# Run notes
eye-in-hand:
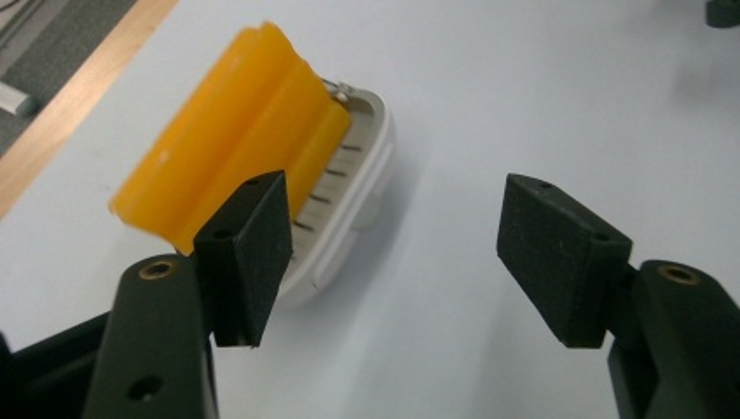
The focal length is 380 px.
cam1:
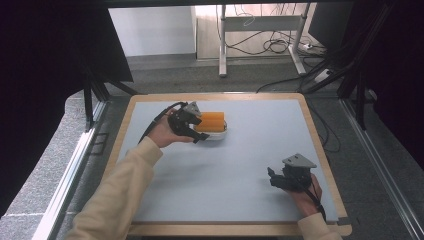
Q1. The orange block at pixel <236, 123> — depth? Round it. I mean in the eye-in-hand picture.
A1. 0.17 metres.

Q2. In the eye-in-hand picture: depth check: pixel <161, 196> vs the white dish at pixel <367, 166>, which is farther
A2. The white dish at pixel <367, 166>.

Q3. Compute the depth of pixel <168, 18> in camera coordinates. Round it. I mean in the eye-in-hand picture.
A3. 0.31 metres.

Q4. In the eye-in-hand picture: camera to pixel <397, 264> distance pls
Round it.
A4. 0.22 metres.

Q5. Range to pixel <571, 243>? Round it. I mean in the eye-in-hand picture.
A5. 0.08 metres.

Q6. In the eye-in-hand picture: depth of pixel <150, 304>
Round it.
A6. 0.06 metres.

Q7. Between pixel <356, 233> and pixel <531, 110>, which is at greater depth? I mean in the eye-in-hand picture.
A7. Pixel <531, 110>.

